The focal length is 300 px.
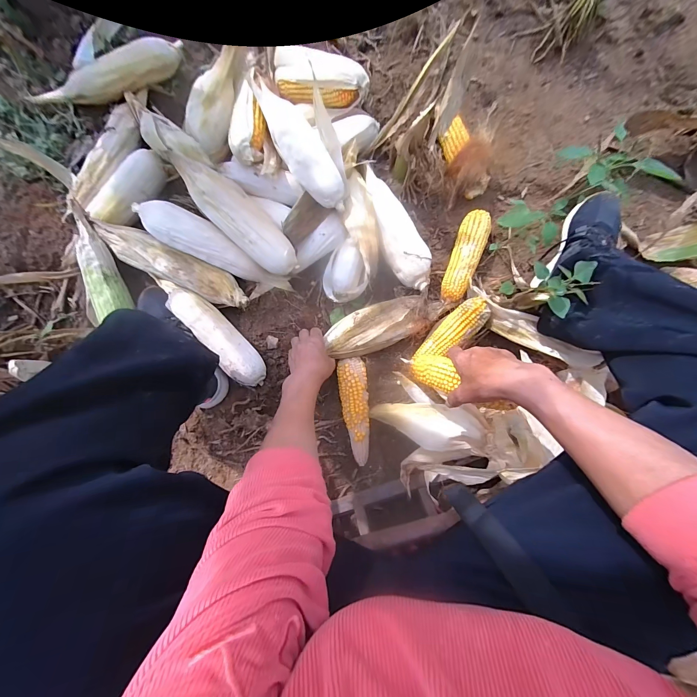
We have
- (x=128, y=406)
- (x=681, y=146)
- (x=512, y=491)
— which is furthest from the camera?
(x=681, y=146)

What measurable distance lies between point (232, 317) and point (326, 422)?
28.0 centimetres

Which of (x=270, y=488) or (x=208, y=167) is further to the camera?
(x=208, y=167)

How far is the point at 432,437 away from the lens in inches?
21.11

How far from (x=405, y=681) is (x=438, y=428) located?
1.328 feet

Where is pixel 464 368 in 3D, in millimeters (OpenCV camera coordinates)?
(153, 26, 395)

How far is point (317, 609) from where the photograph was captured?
0.730 ft

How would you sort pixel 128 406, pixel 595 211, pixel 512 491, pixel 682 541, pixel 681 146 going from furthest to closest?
1. pixel 681 146
2. pixel 595 211
3. pixel 512 491
4. pixel 128 406
5. pixel 682 541

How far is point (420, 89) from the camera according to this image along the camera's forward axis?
50.7 centimetres

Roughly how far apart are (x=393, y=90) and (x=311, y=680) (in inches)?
34.61

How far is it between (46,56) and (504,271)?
3.386 ft

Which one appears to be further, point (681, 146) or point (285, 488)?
point (681, 146)

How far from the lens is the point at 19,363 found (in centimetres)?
50.6

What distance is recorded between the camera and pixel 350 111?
609 mm

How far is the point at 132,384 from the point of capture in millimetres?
312

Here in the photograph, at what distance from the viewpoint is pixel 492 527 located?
33.8 cm

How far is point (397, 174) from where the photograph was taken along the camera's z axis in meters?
0.586

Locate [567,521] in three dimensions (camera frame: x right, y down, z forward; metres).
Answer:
(0.226, 0.178, 0.309)

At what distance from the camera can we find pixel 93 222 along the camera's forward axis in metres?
0.540

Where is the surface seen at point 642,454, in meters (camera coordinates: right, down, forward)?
(0.243, 0.088, 0.248)

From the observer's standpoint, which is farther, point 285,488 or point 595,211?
point 595,211

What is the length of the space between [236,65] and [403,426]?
0.774 m

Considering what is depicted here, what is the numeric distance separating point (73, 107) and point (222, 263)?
1.537 ft
